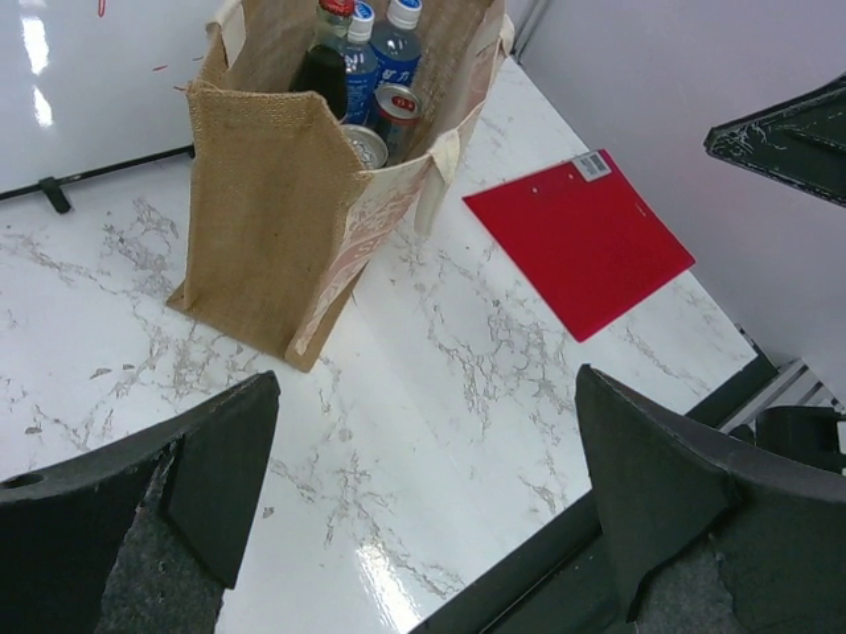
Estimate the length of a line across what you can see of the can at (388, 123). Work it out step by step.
Actual size: about 4.5 cm
Edge pixels: (373, 123), (417, 123)
Size in pixels = 417 - 373 = 44 px
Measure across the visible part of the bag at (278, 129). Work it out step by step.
Actual size: about 17.5 cm
Edge pixels: (186, 89), (439, 201)
Size in pixels = sqrt((439 - 186)^2 + (201 - 89)^2) = 277 px
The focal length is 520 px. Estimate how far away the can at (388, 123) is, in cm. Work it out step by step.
Depth = focal length * actual size / size in pixels = 520 * 4.5 / 44 = 53.2 cm
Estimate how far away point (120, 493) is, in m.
0.074
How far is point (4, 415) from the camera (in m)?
0.394
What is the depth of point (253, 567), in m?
0.401
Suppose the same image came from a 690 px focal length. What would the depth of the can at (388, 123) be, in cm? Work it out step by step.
Depth = focal length * actual size / size in pixels = 690 * 4.5 / 44 = 70.6 cm
